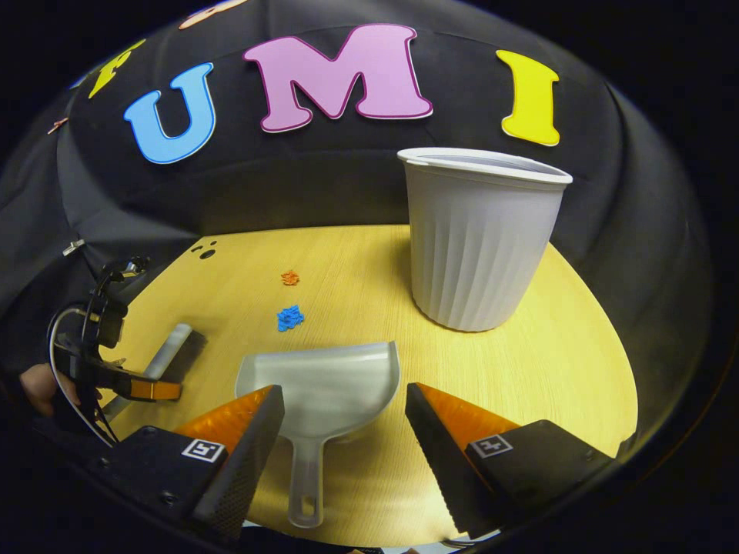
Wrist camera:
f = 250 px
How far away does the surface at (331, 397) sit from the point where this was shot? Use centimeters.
About 26.4cm.

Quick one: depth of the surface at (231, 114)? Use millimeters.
About 370mm.

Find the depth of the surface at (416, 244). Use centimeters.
About 32.2cm.

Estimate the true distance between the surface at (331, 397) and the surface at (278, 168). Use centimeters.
About 54.8cm.

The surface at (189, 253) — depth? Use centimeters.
About 60.4cm.

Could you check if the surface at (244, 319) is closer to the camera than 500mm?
Yep.

